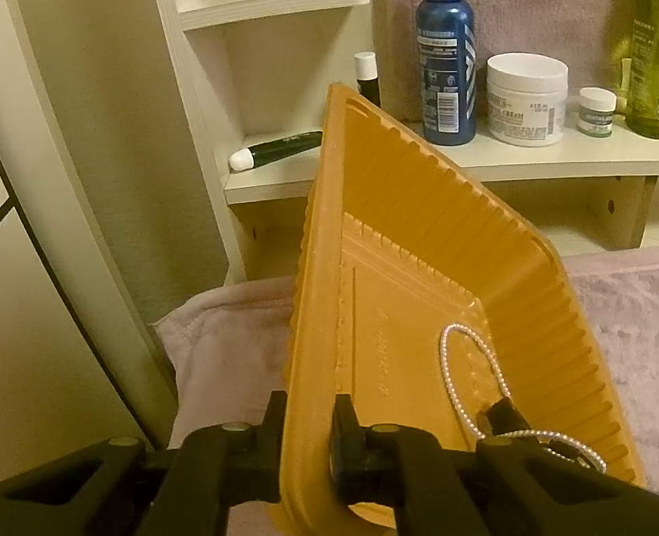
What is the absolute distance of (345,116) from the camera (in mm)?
276

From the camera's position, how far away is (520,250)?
0.352m

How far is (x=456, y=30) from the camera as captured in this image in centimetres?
31.1

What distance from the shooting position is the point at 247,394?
0.332 m

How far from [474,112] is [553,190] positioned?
0.459 ft

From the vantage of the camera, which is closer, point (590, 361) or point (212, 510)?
point (212, 510)

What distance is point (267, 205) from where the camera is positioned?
432mm

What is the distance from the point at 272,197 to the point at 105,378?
34.1 cm

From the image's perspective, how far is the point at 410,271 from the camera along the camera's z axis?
330mm

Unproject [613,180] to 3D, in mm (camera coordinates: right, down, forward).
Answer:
(251, -78, 397)

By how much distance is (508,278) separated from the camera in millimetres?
360

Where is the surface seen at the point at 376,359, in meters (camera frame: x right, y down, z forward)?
(0.022, 0.044, 0.243)

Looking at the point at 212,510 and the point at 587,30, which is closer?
the point at 212,510

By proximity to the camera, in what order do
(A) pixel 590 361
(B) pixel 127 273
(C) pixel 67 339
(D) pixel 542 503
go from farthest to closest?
1. (B) pixel 127 273
2. (C) pixel 67 339
3. (A) pixel 590 361
4. (D) pixel 542 503

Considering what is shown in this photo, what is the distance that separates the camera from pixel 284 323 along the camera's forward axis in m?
0.372

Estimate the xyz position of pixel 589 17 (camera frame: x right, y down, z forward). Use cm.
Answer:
(20.8, -20.0, 33.5)

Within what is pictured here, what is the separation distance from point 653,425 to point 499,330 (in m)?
0.129

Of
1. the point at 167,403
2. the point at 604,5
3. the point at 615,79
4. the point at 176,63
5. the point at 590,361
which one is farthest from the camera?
the point at 167,403

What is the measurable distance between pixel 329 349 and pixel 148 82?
0.359m

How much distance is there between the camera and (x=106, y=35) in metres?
0.371

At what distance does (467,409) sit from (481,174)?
167 millimetres

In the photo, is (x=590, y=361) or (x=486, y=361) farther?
(x=486, y=361)

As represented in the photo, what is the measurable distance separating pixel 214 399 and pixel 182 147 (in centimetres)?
23.2
